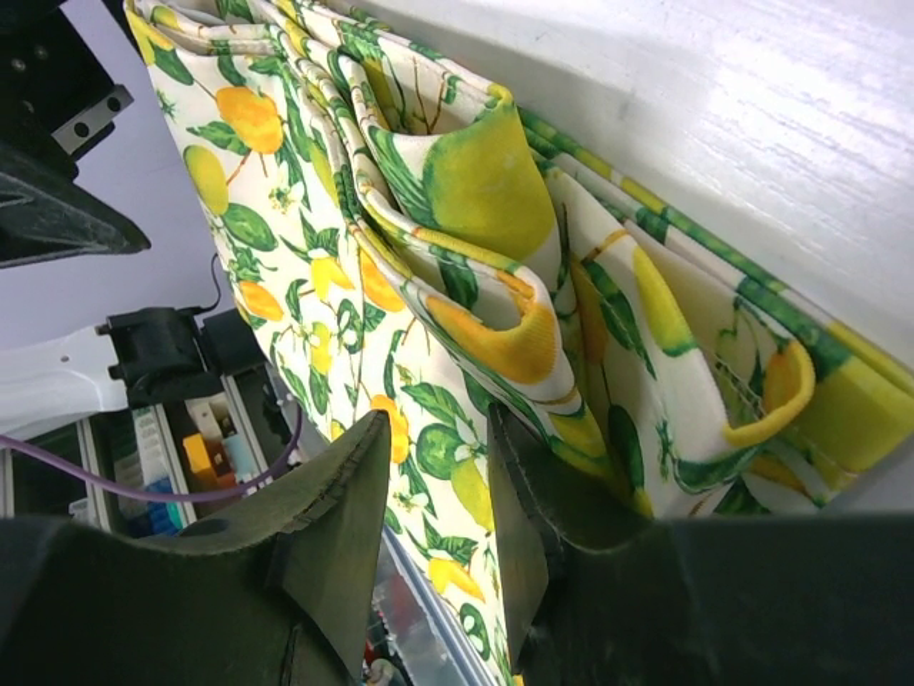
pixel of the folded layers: [473, 243]
